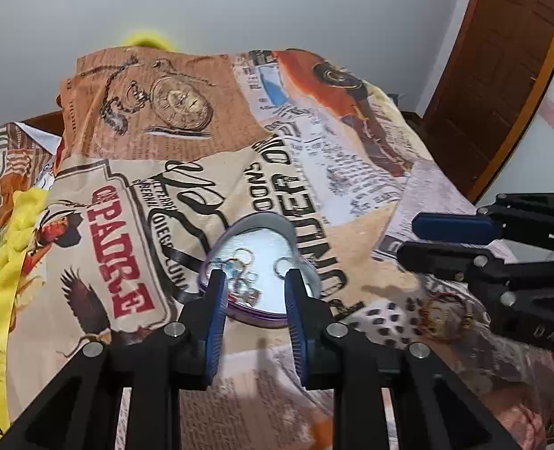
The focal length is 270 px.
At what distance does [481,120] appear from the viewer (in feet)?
4.694

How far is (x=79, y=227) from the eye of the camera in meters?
0.214

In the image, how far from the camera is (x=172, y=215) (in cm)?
25.9

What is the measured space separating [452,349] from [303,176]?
26.4 centimetres

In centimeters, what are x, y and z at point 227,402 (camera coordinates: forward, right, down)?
(16.8, -3.4, 13.0)

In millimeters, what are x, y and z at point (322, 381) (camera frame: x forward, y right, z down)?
(67, 13, 44)

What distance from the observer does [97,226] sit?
22.2 cm

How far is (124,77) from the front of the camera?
38.0cm

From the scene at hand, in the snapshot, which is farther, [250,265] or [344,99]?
[344,99]

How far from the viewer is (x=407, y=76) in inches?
66.23

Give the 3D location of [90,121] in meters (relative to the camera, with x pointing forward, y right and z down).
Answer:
(0.340, -0.296, -0.162)

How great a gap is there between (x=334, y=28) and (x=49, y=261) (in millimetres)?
1638

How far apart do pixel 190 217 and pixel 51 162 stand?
0.520 m

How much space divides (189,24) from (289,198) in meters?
1.178

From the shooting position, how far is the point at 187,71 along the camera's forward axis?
0.525 m

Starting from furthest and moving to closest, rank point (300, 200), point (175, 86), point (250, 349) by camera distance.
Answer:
point (175, 86), point (300, 200), point (250, 349)

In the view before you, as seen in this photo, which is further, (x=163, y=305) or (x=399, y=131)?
(x=399, y=131)

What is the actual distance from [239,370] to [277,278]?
8.5cm

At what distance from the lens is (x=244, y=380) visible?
185 mm

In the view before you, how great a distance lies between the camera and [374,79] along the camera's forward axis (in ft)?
5.298

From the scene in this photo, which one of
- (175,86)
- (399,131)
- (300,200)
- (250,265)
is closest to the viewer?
(250,265)

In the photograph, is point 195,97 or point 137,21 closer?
point 195,97

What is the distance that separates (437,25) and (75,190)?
229.6 cm
